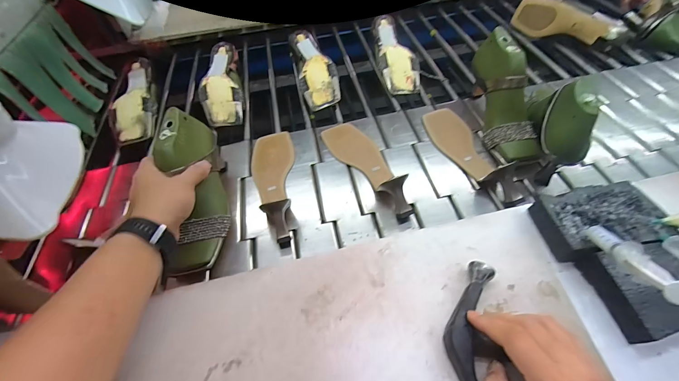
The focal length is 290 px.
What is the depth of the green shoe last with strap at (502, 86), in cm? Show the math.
Endpoints: (497, 26), (518, 160)
Real size ≈ 23.7 cm
Size in pixels = √((518 − 497)² + (160 − 26)²) = 136 px
Distance = focal length × real size / size in pixels = 290 × 23.7 / 136 = 50.5 cm
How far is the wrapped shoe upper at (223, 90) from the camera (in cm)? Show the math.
Endpoints: (218, 42), (231, 126)
Real size ≈ 18.3 cm
Size in pixels = √((231 − 218)² + (126 − 42)²) = 85 px
Distance = focal length × real size / size in pixels = 290 × 18.3 / 85 = 62.4 cm
